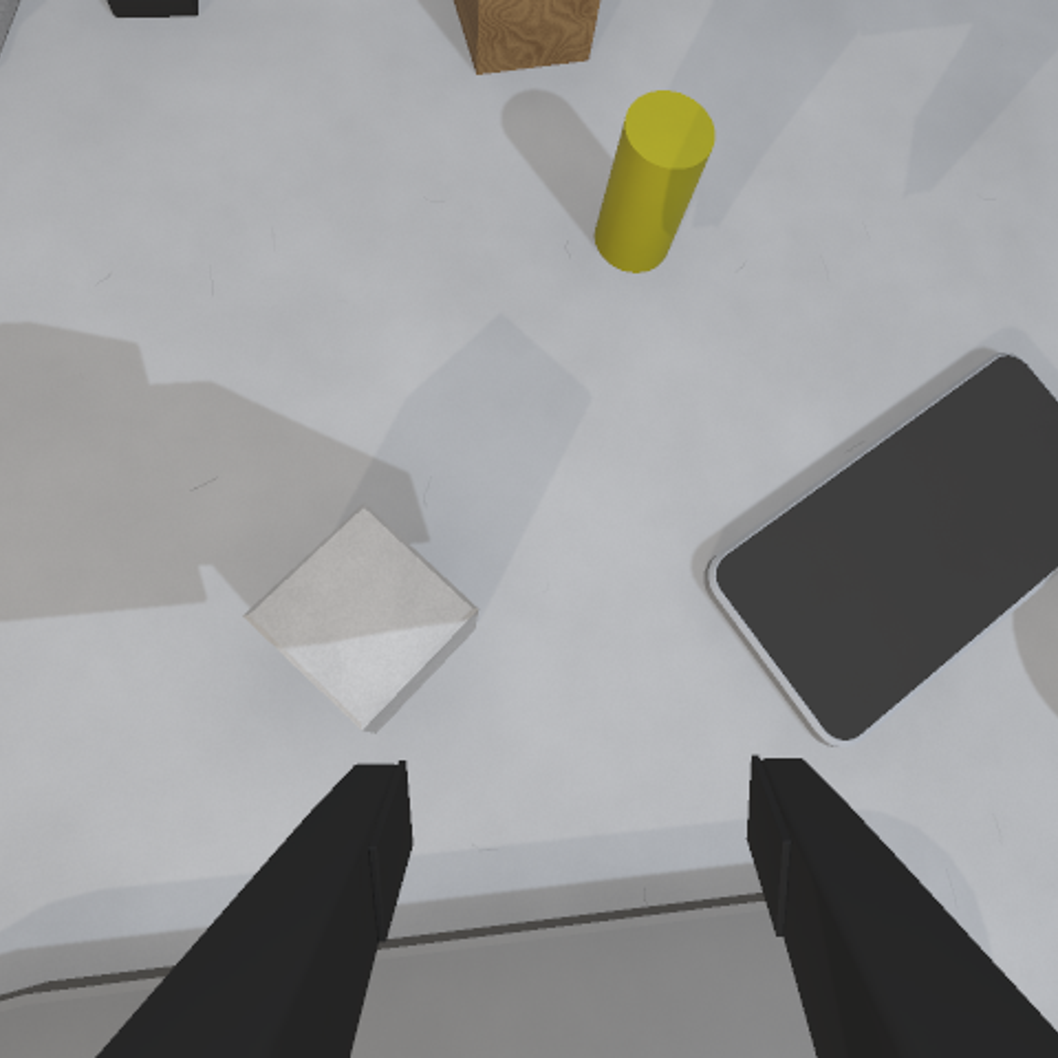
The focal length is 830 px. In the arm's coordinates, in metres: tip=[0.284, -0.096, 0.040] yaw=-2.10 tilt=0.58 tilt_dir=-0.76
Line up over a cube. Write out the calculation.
Cube: pixel (364, 618)
Where the gripper would land: (527, 779)
Offset right in the picture ~ -0.045 m
Offset up in the picture ~ 0.042 m
Picture right, in the arm's axes = (cos(yaw), sin(yaw)) = (cos(-2.10), sin(-2.10)) = (-0.505, -0.863)
Picture up, in the arm's axes = (-sin(yaw), cos(yaw)) = (0.863, -0.505)
Move = offset right * picture right + offset up * picture up = -0.045 * (-0.505, -0.863) + 0.042 * (0.863, -0.505) = (0.059, 0.018) m
Target = tip + move = (0.284, -0.096) + (0.059, 0.018) = (0.343, -0.078) m
Distance to move = sqrt(0.059**2 + 0.018**2) = 0.062 m
Lined up already (within 0.02 m)? 0.062 >= 0.02, so no
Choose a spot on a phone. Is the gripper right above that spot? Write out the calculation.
Phone: pixel (915, 547)
Where the gripper would land: (527, 779)
Offset right in the picture ~ 0.128 m
Offset up in the picture ~ 0.072 m
Picture right, in the arm's axes = (cos(yaw), sin(yaw)) = (cos(-2.10), sin(-2.10)) = (-0.505, -0.863)
Picture up, in the arm's axes = (-sin(yaw), cos(yaw)) = (0.863, -0.505)
Move = offset right * picture right + offset up * picture up = 0.128 * (-0.505, -0.863) + 0.072 * (0.863, -0.505) = (-0.003, -0.147) m
Target = tip + move = (0.284, -0.096) + (-0.003, -0.147) = (0.281, -0.243) m
Distance to move = sqrt((-0.003)**2 + (-0.147)**2) = 0.147 m
Lined up (within 0.02 m)? 0.147 >= 0.02, so no
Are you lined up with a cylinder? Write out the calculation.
Cylinder: pixel (653, 179)
Where the gripper would land: (527, 779)
Offset right in the picture ~ 0.033 m
Offset up in the picture ~ 0.175 m
Picture right, in the arm's axes = (cos(yaw), sin(yaw)) = (cos(-2.10), sin(-2.10)) = (-0.505, -0.863)
Picture up, in the arm's axes = (-sin(yaw), cos(yaw)) = (0.863, -0.505)
Move = offset right * picture right + offset up * picture up = 0.033 * (-0.505, -0.863) + 0.175 * (0.863, -0.505) = (0.134, -0.117) m
Target = tip + move = (0.284, -0.096) + (0.134, -0.117) = (0.418, -0.213) m
Distance to move = sqrt(0.134**2 + (-0.117)**2) = 0.178 m
Lined up (within 0.02 m)? 0.178 >= 0.02, so no
